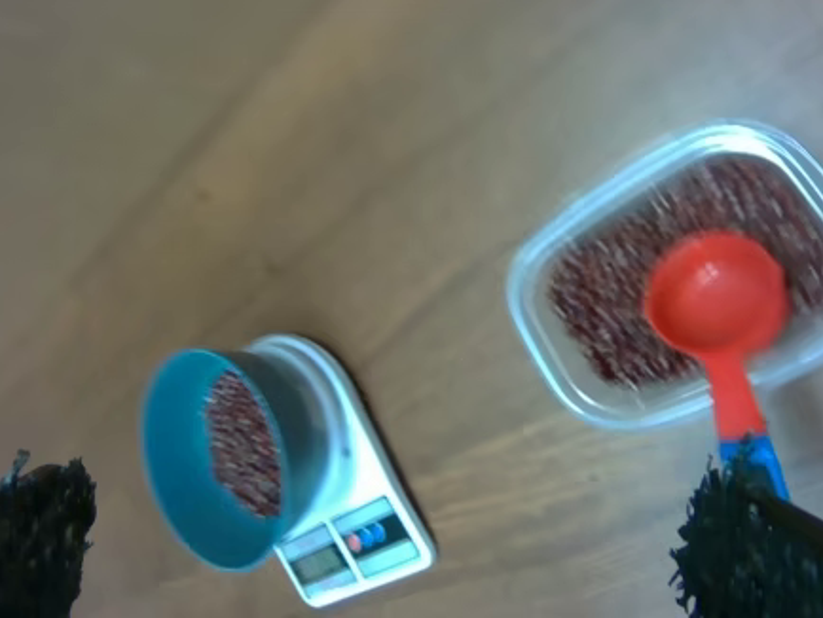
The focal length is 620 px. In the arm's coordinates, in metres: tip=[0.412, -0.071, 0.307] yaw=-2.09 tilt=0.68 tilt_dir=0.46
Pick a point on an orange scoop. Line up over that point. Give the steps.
Orange scoop: at (715, 304)
Where the gripper would land: (685, 313)
Gap right in the picture ≈ 0.014 m
Gap up in the picture ≈ 0.007 m
Picture right, in the arm's axes = (cos(yaw), sin(yaw)) = (cos(-2.09), sin(-2.09)) = (-0.496, -0.868)
Picture up, in the arm's axes = (-sin(yaw), cos(yaw)) = (0.868, -0.496)
Move = gap right * picture right + gap up * picture up = 0.014 * (-0.496, -0.868) + 0.007 * (0.868, -0.496) = (-0.001, -0.016) m
New position = tip + move = (0.412, -0.071) + (-0.001, -0.016) = (0.411, -0.087) m
Distance to move = sqrt((-0.001)^2 + (-0.016)^2) = 0.016 m
Already lined up (within 0.02 m)? 0.016 < 0.02, so yes
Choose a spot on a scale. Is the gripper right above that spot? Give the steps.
Scale: at (357, 545)
Where the gripper would land: (685, 313)
Gap right in the picture ≈ -0.239 m
Gap up in the picture ≈ -0.209 m
Picture right, in the arm's axes = (cos(yaw), sin(yaw)) = (cos(-2.09), sin(-2.09)) = (-0.496, -0.868)
Picture up, in the arm's axes = (-sin(yaw), cos(yaw)) = (0.868, -0.496)
Move = gap right * picture right + gap up * picture up = -0.239 * (-0.496, -0.868) + (-0.209) * (0.868, -0.496) = (-0.063, 0.311) m
New position = tip + move = (0.412, -0.071) + (-0.063, 0.311) = (0.349, 0.240) m
Distance to move = sqrt((-0.063)^2 + 0.311^2) = 0.317 m
Lined up (within 0.02 m)? 0.317 >= 0.02, so no
